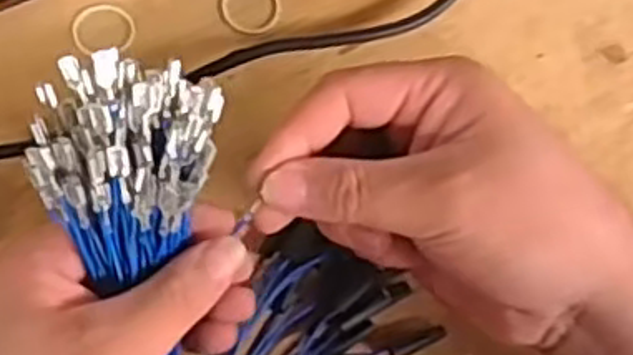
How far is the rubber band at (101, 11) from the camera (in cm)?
47.5
